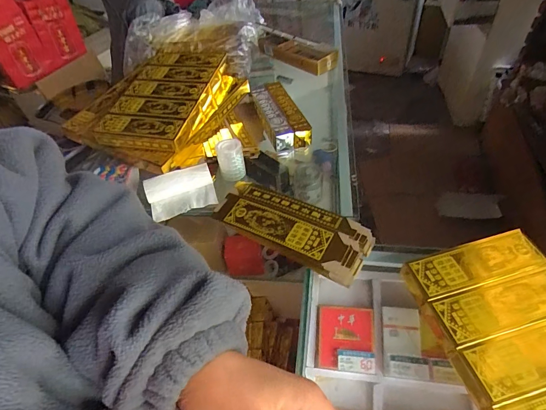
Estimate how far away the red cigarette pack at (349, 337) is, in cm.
50.2
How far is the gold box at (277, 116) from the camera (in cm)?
78.2
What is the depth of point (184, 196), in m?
0.633
